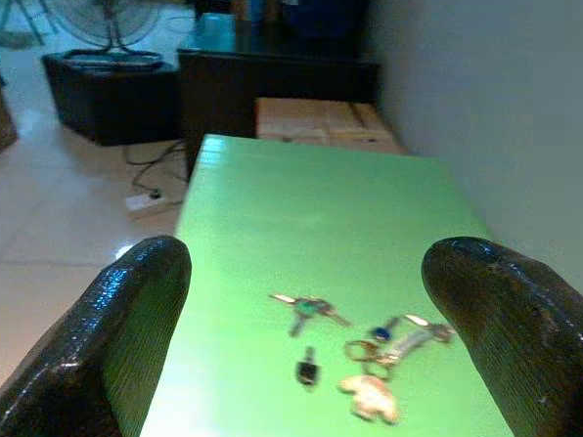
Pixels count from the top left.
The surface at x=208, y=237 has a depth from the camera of 504 mm.
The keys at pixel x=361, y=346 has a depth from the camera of 403 mm.
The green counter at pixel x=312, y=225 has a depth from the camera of 551 mm.
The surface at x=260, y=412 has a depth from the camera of 339 mm.
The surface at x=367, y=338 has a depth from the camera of 411 mm.
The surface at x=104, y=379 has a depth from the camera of 61 mm.
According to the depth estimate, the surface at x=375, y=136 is 894 mm from the camera.
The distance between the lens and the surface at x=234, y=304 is 425 mm.
